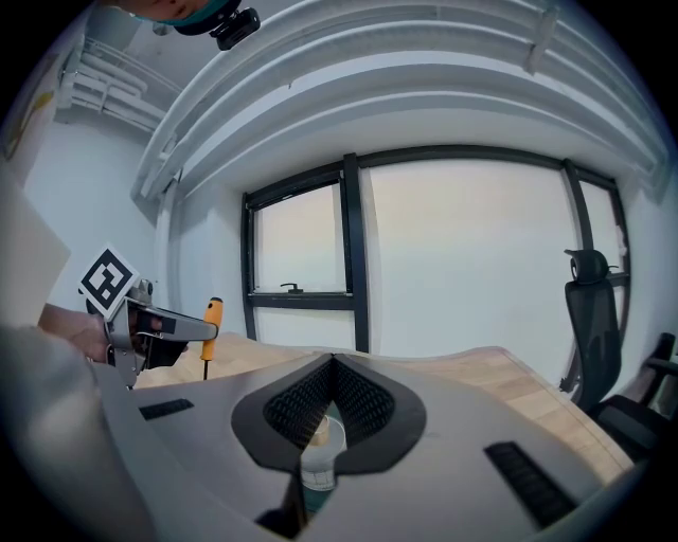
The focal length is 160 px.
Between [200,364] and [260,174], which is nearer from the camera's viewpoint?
[200,364]

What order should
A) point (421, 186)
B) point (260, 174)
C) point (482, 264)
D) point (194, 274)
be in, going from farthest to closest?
1. point (194, 274)
2. point (260, 174)
3. point (421, 186)
4. point (482, 264)

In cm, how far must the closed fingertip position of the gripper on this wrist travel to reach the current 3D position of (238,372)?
52.0

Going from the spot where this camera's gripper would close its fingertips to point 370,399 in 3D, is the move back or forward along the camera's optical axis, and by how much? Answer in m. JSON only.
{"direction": "back", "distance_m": 0.037}

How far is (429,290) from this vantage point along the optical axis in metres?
0.78

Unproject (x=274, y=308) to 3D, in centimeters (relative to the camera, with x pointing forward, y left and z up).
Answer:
(106.8, 44.0, -23.3)

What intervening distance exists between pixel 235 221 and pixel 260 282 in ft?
1.60

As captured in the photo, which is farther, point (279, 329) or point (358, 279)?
point (279, 329)

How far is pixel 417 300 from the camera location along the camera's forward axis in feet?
2.63

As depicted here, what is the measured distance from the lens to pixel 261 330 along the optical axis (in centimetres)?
112.3

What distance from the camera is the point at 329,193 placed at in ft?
3.07

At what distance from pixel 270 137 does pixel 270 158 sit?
13.7 centimetres

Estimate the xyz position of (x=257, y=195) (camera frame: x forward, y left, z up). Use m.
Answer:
(1.068, 0.605, 0.607)

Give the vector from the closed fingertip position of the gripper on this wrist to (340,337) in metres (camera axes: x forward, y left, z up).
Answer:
(0.816, -0.023, -0.317)

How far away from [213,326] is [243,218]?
3.784 ft

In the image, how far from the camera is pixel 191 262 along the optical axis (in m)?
1.00

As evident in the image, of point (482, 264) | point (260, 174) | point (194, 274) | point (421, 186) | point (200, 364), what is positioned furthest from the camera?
point (194, 274)

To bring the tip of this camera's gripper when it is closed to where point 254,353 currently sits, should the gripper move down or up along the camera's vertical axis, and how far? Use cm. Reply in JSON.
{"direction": "down", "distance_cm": 26.2}

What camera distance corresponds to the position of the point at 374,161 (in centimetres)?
80.8

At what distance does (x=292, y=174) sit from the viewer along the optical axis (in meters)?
0.96

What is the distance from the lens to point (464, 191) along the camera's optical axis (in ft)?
2.27

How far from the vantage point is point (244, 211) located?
1.07 m

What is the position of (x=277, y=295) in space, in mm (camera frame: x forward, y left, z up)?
(1035, 409, -138)

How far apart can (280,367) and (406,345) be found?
91.5 centimetres

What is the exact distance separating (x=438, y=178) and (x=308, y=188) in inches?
30.49

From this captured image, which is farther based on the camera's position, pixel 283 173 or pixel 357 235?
pixel 283 173

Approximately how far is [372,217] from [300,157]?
55.6 centimetres
